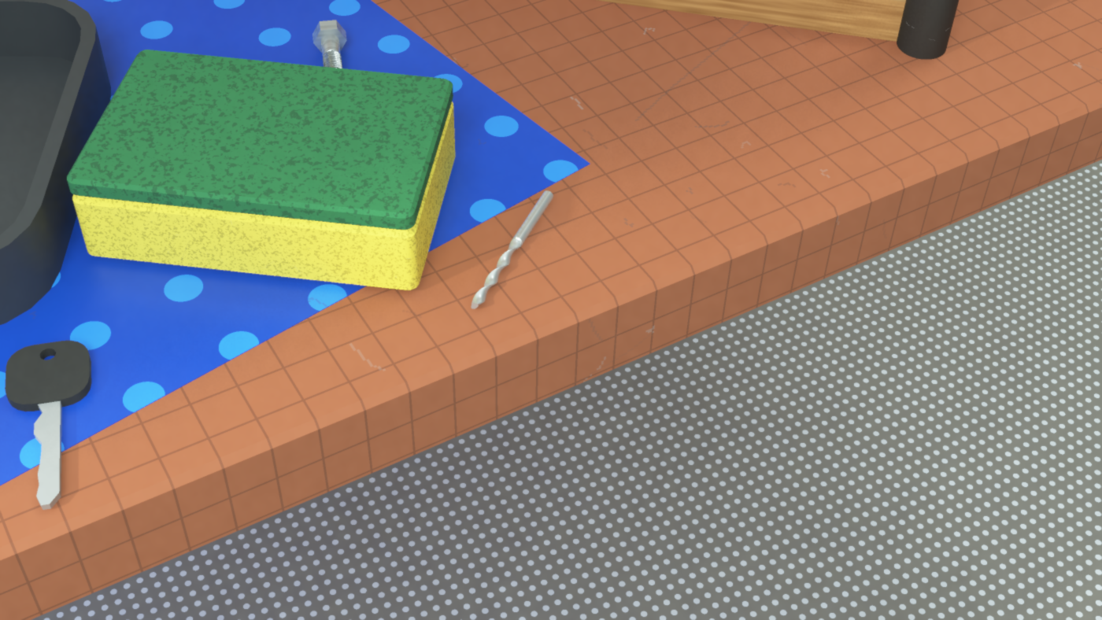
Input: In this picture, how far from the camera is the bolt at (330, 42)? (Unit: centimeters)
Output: 46.2 cm
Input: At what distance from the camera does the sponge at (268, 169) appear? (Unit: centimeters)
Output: 38.4 cm
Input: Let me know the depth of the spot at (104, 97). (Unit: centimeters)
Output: 44.2 cm
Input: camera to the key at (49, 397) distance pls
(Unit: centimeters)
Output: 36.0 cm
